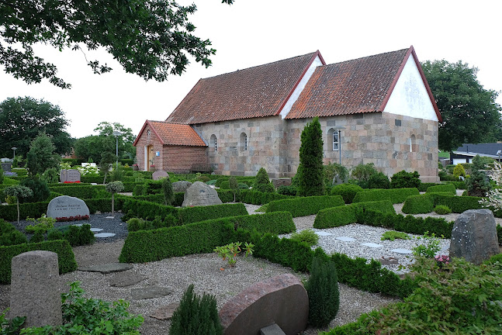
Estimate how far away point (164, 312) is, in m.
4.441
